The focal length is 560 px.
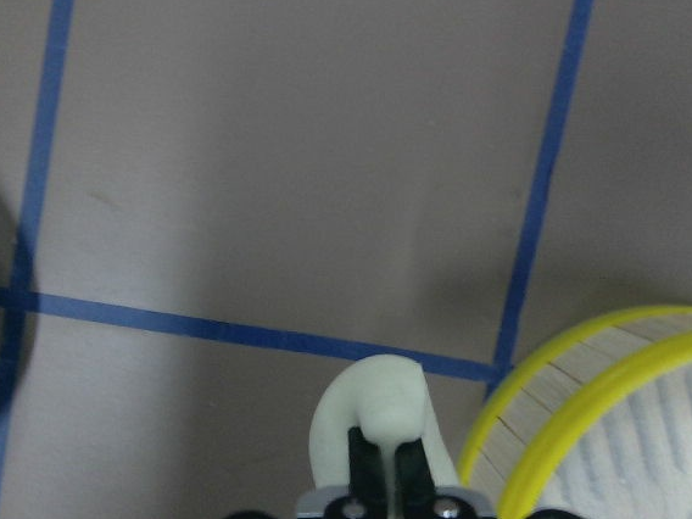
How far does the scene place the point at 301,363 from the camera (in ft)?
0.924

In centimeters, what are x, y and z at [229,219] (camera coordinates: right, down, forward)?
(-5.7, -1.9, 27.3)

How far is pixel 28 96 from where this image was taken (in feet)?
0.862

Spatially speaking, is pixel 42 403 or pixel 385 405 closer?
pixel 385 405

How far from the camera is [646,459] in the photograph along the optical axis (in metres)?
0.263

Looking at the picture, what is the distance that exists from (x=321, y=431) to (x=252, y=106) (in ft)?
0.537

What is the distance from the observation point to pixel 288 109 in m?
0.270

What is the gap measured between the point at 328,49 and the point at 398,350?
0.151 meters

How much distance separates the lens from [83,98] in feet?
0.867

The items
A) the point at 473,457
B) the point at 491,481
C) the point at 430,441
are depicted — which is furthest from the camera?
the point at 473,457

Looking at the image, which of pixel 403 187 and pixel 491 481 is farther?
pixel 403 187

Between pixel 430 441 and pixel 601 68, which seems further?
pixel 601 68

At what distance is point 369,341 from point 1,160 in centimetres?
19.6

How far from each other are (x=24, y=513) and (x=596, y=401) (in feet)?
0.903

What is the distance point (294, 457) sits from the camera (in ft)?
0.937

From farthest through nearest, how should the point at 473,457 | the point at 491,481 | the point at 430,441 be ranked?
the point at 473,457 → the point at 491,481 → the point at 430,441

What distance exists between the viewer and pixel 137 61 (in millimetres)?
264

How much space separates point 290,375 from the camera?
0.282 meters

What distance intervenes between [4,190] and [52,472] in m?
0.140

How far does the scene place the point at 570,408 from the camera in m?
0.230

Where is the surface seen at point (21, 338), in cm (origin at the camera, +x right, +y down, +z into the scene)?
(-15.8, 3.8, 27.2)

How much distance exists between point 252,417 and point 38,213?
143mm

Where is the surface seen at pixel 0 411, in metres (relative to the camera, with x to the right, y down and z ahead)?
(-0.169, 0.074, 0.274)
